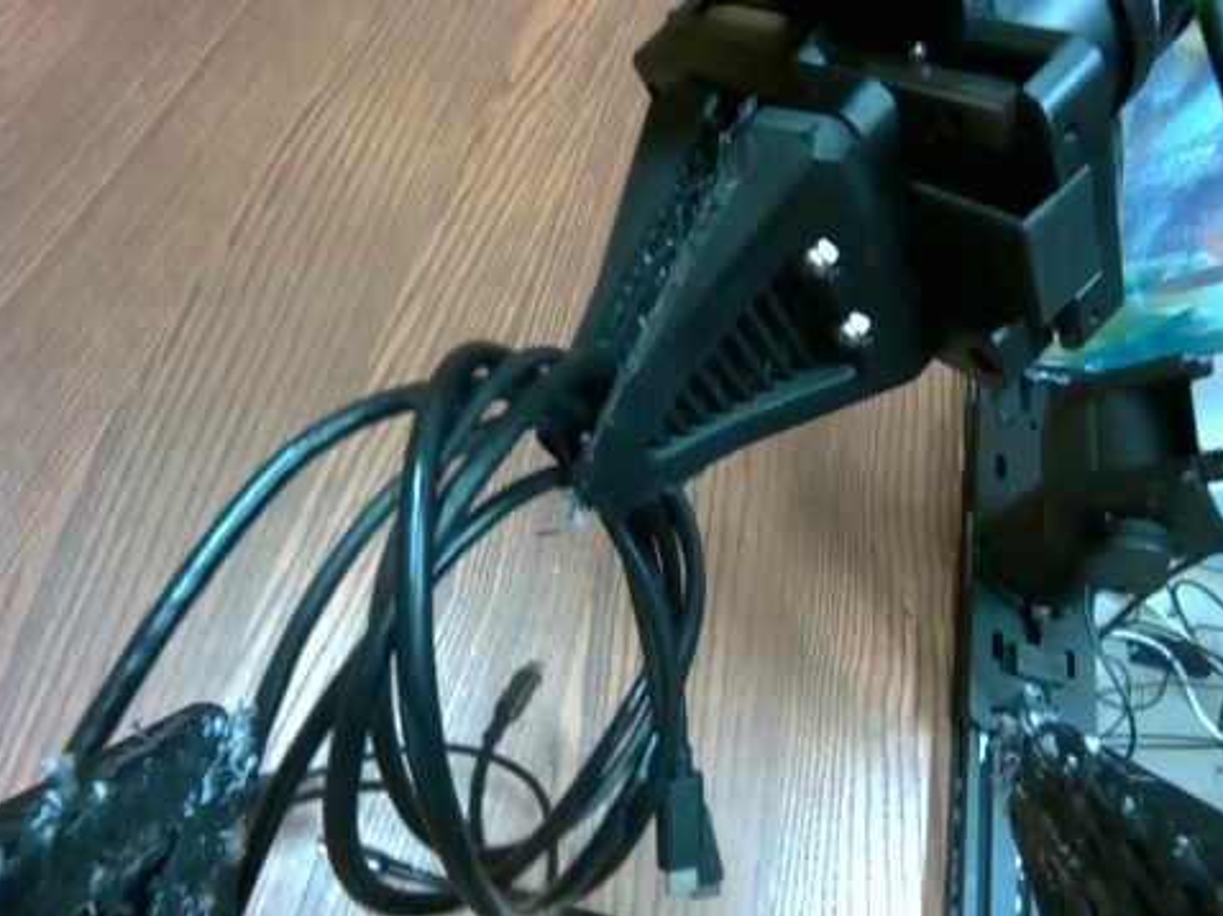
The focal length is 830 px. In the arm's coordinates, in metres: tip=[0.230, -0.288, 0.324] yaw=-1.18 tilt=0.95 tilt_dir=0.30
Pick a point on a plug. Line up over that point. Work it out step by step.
Plug: at (689, 848)
Going straight down, the gripper lands at: (543, 868)
Gap right in the picture ≈ 0.027 m
Gap up in the picture ≈ -0.003 m
Picture right, in the arm's axes = (cos(yaw), sin(yaw)) = (cos(-1.18), sin(-1.18)) = (0.381, -0.925)
Picture up, in the arm's axes = (-sin(yaw), cos(yaw)) = (0.925, 0.381)
Move = gap right × picture right + gap up × picture up = 0.027 × (0.381, -0.925) + (-0.003) × (0.925, 0.381) = (0.008, -0.026) m
Target = tip + move = (0.230, -0.288) + (0.008, -0.026) = (0.238, -0.314) m
Length of the move = √(0.008² + (-0.026)²) = 0.027 m
Already lined up (within 0.02 m)? 0.027 ≥ 0.02, so no
